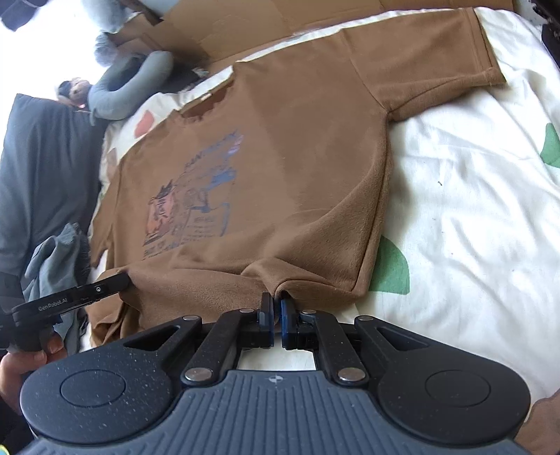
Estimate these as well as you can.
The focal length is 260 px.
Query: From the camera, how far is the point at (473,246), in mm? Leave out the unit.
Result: 142
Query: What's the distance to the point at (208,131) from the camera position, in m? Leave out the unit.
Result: 0.384
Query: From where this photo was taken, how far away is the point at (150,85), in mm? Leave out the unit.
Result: 537
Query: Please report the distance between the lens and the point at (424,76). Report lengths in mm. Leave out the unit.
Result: 196
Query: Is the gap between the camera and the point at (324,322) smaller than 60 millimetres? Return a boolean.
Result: False
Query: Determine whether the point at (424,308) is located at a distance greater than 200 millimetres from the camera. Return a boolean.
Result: False
